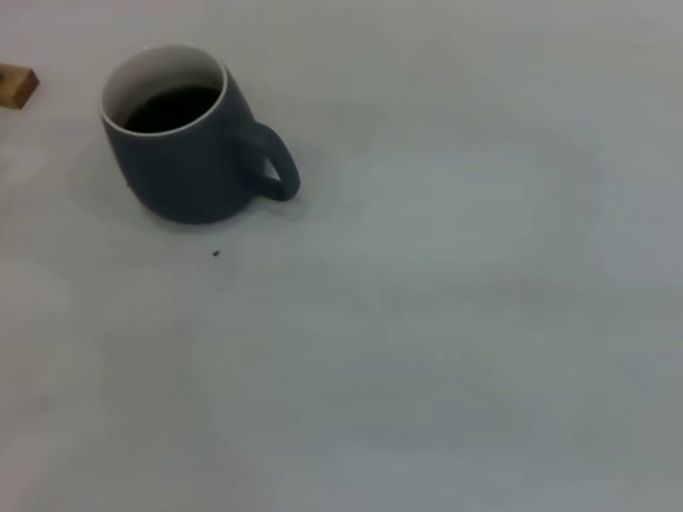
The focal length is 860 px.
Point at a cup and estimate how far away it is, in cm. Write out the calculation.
Location: (182, 142)
Opposite edges: (127, 184), (246, 104)
Span in pixels = √((246 − 127)² + (184 − 104)²) = 143 px
True span ≈ 8.3 cm
Depth = focal length × true span ÷ span in pixels = 860 × 8.3 ÷ 143 = 49.9 cm
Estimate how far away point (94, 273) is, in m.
0.512
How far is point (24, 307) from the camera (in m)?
0.502
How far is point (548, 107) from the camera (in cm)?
56.3
